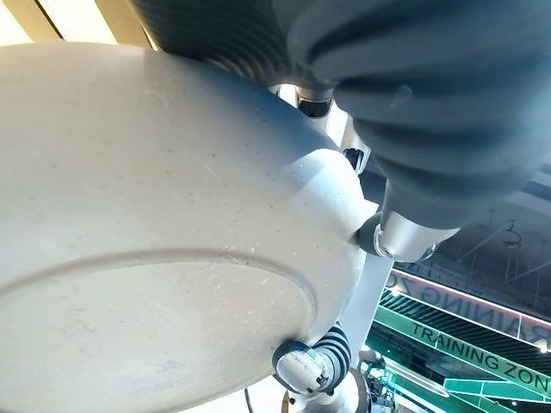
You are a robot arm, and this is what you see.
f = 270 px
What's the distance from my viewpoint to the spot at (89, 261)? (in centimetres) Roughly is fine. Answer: 9 cm
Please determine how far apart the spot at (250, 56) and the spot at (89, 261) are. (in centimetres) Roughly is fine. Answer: 9 cm
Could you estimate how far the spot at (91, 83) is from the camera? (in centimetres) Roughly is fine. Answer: 8 cm
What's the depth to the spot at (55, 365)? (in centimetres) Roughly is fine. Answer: 12 cm
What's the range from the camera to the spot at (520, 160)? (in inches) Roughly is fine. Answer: 3 in
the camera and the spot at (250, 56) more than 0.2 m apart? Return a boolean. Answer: False
